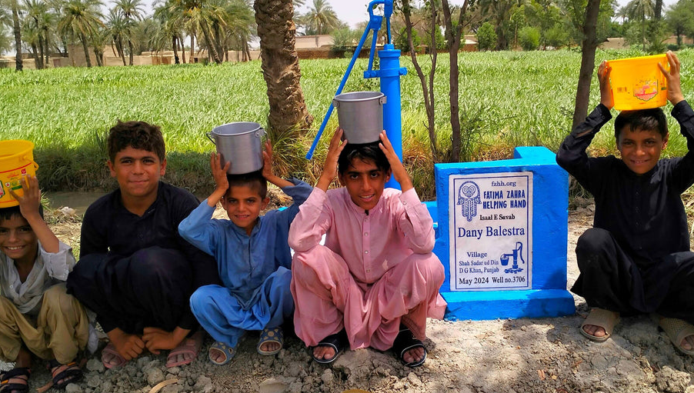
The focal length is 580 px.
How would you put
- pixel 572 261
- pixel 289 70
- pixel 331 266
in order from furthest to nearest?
pixel 289 70 → pixel 572 261 → pixel 331 266

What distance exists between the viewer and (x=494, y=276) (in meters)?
3.03

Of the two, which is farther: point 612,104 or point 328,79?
point 328,79

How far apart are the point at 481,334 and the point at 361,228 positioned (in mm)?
826

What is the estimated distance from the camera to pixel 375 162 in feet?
8.16

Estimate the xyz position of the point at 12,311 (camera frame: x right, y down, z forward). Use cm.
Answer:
(-153, 53, 262)

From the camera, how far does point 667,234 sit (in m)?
2.69

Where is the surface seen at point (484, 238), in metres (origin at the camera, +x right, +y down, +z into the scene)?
(0.71, 0.21, 3.00)

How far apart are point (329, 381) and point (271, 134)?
3849 millimetres

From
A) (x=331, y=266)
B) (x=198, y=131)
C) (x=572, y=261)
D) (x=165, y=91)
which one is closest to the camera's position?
(x=331, y=266)

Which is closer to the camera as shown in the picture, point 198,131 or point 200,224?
point 200,224

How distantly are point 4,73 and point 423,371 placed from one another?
89.9ft

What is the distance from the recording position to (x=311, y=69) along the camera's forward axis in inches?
738

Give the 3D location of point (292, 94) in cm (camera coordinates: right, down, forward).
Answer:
(-55, -103, 582)

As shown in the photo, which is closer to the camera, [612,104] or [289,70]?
[612,104]

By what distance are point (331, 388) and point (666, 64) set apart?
1.97 meters

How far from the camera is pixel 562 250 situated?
300 cm

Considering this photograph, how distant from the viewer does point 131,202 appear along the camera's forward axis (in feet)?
9.02

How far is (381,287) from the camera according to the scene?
259 cm

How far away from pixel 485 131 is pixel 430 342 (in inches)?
136

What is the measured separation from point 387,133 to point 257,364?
149 centimetres

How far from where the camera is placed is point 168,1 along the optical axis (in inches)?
1464

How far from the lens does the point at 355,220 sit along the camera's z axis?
2615 millimetres
